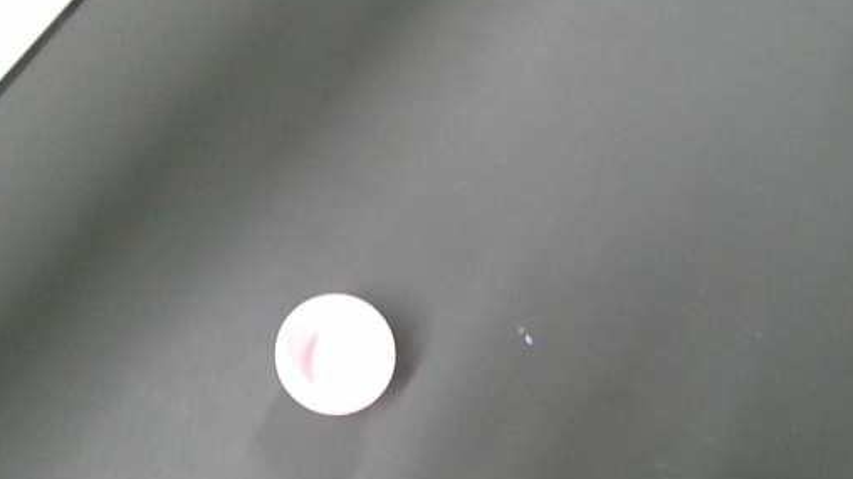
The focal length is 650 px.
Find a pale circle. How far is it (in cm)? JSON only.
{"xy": [334, 353], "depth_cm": 48.6}
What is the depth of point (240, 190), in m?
0.503
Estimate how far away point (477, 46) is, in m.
0.552
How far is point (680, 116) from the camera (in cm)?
58.2
